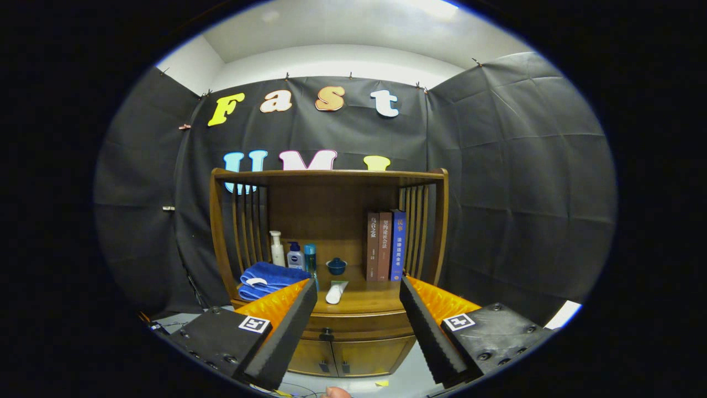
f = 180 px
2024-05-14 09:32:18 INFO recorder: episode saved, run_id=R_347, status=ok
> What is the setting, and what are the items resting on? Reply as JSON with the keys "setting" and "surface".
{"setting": "indoor space with black cloth hung on the walls", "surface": "wooden cabinet shelf"}
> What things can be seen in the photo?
Books, bottles, blue cloth, small pot, white object, wooden cabinet, letters, gripper
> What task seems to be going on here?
A gripper seems to be reaching toward the items on a wooden shelf, perhaps to pick one up.
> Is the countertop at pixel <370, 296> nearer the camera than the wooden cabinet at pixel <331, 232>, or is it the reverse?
The countertop
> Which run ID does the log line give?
R_347
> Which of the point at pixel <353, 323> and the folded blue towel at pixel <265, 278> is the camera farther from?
The folded blue towel
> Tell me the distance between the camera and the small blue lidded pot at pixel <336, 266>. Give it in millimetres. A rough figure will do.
598 mm
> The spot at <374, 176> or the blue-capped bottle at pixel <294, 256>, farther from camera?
The blue-capped bottle at pixel <294, 256>
